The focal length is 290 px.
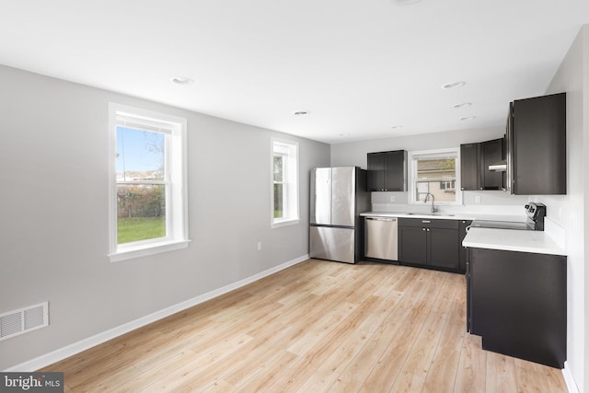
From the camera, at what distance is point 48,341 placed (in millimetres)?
2383

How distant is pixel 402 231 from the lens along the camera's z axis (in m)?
5.09

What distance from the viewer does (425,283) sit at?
425 centimetres

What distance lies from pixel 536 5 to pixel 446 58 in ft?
2.15

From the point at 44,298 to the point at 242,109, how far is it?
258cm

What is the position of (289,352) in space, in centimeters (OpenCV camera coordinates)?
(-4, 132, 249)

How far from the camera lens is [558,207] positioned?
2.49 meters

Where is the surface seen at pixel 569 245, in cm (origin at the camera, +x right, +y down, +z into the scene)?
(196, 35, 210)

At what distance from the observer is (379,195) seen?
5.89 m

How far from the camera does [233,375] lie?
7.23 ft

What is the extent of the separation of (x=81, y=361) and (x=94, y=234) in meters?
1.04

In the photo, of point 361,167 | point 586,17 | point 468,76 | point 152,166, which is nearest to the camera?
point 586,17

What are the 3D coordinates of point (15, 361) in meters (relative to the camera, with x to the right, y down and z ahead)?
(-2.10, 1.24, 2.22)

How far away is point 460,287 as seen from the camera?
403cm

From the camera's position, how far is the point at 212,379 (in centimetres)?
215

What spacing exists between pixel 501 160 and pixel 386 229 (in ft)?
6.69

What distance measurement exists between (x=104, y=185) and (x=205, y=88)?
51.2 inches

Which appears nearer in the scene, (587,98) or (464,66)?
(587,98)

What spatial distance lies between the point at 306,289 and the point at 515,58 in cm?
330

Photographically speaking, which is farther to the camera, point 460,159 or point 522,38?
point 460,159

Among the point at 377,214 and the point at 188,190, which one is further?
the point at 377,214

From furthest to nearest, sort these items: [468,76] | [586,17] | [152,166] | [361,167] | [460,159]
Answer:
[361,167], [460,159], [152,166], [468,76], [586,17]

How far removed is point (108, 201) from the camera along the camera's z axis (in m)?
2.75
